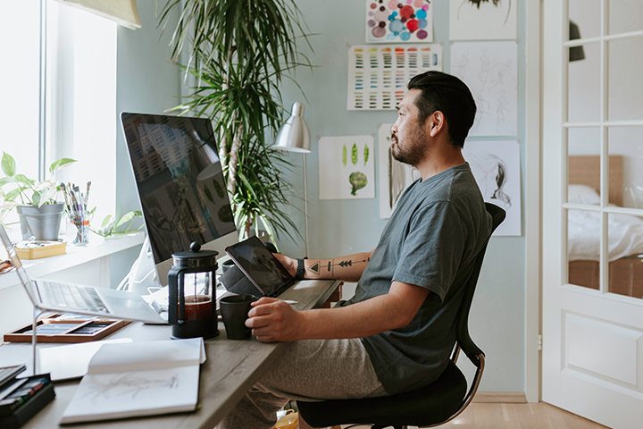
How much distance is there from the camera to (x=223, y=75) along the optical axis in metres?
2.29

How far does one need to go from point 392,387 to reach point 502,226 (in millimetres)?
1711

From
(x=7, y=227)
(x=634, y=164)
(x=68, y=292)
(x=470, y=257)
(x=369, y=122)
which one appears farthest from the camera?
(x=369, y=122)

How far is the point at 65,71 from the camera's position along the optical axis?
2045 mm

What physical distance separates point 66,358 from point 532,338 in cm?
246

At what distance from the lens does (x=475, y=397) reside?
105 inches

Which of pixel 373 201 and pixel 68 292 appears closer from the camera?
pixel 68 292

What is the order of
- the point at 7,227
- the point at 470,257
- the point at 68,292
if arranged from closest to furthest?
the point at 68,292, the point at 470,257, the point at 7,227

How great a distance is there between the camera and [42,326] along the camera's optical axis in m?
1.07

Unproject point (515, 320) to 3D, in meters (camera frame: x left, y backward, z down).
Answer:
(-1.09, -2.71, 0.60)

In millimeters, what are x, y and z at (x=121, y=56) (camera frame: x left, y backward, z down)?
(905, -2170, -711)

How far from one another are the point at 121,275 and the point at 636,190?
248 cm

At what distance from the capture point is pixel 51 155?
1996 mm

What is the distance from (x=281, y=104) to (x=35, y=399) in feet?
6.92

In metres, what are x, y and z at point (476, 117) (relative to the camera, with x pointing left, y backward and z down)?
(-0.85, -2.63, -0.53)

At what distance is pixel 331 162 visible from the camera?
277 centimetres

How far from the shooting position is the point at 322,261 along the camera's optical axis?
1.67 m

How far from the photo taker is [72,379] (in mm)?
813

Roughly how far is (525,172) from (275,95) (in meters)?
1.47

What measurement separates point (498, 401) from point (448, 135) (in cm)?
192

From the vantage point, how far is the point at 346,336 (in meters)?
1.11

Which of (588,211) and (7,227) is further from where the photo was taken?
(588,211)

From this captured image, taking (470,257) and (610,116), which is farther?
(610,116)
